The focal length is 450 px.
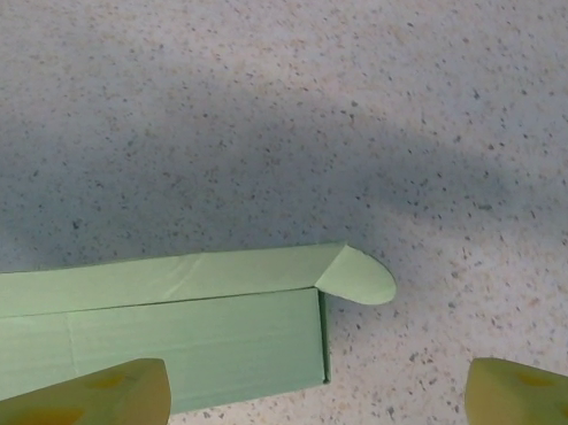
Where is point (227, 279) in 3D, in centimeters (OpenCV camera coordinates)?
(-2.0, 2.4, 16.1)

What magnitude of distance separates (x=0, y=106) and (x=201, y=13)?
195 mm

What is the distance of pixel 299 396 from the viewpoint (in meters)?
0.26

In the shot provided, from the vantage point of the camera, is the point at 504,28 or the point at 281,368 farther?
the point at 504,28

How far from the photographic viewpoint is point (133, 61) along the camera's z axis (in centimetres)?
37.1

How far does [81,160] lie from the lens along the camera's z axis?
35.8cm

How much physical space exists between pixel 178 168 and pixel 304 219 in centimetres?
10.4

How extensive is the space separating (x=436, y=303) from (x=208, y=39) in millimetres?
259

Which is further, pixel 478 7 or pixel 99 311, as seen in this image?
pixel 478 7

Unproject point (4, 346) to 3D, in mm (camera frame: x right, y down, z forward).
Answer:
(-96, 46, 159)

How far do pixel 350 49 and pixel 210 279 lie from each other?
221mm

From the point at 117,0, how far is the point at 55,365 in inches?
13.43

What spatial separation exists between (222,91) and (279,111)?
0.05 meters

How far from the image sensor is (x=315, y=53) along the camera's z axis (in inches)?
12.71

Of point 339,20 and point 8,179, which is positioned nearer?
point 339,20

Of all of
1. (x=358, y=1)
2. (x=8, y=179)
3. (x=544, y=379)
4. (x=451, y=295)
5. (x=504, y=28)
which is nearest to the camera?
(x=544, y=379)

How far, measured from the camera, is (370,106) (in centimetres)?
29.9

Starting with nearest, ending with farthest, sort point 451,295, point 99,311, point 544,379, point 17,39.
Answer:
point 544,379 < point 99,311 < point 451,295 < point 17,39

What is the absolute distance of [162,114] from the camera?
34.7 centimetres

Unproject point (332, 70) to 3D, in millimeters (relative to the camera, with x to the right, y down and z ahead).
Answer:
(35, -100, 315)

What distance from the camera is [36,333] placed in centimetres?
15.9

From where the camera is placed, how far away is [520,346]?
23.4cm

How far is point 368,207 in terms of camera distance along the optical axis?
280mm
